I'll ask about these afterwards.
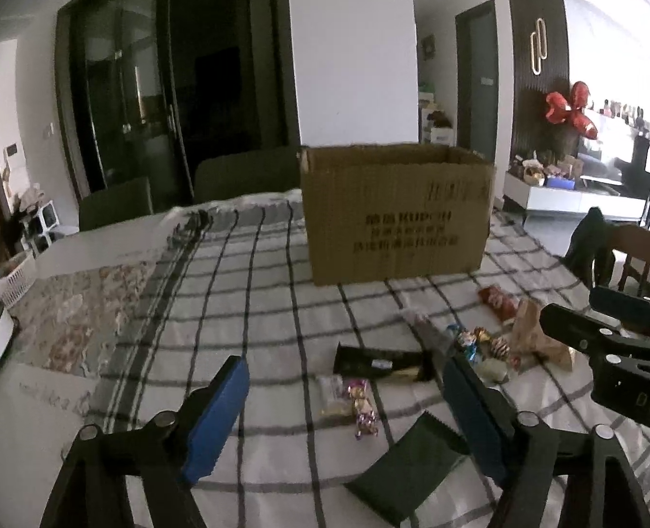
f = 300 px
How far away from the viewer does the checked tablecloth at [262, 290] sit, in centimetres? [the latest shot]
38.6 centimetres
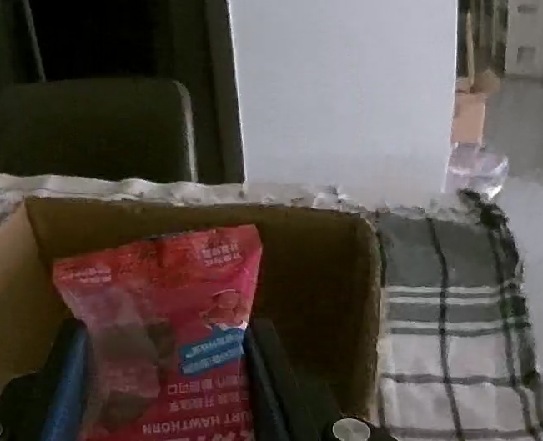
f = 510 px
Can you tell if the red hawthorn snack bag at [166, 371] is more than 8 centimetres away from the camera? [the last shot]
yes
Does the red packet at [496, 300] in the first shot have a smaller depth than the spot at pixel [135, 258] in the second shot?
no
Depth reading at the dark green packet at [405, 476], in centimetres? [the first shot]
16.2 centimetres
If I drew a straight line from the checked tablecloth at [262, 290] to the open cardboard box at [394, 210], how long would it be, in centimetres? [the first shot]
19.6 centimetres
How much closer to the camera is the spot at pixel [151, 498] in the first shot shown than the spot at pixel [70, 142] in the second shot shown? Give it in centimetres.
66.2 centimetres
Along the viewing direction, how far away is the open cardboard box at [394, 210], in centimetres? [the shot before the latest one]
32.1 centimetres
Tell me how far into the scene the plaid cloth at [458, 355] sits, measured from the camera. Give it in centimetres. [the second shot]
39.1 centimetres
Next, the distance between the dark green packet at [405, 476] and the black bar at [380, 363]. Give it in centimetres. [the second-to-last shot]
10.7 centimetres
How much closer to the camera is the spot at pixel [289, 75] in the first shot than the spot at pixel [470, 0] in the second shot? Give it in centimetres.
204.4 centimetres
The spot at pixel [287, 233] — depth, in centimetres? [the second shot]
30.8 centimetres
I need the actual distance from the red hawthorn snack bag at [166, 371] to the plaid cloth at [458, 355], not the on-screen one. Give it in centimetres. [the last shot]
34.5 centimetres
